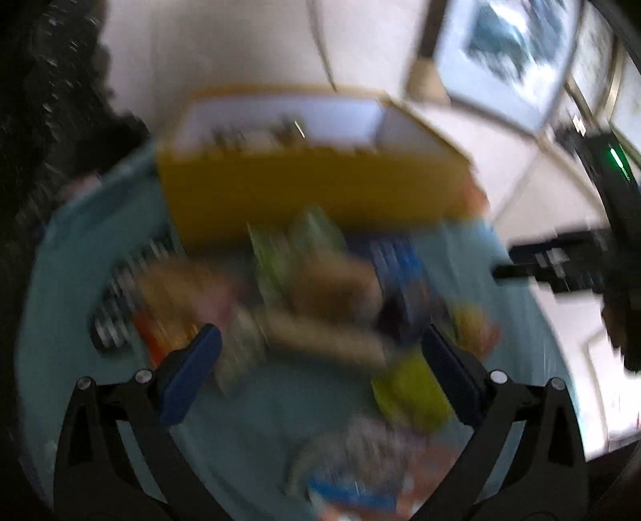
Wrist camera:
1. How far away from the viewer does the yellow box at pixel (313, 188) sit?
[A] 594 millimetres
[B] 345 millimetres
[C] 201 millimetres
C
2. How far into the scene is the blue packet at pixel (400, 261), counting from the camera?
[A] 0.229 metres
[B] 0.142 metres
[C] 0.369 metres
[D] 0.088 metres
A
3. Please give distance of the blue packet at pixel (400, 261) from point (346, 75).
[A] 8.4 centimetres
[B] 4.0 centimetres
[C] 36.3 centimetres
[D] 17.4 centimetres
C
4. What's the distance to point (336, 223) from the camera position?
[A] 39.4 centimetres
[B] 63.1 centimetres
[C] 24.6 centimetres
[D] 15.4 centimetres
C
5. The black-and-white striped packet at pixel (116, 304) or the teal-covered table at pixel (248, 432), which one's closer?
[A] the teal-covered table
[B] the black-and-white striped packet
A
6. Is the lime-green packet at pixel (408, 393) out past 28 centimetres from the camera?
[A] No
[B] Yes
A
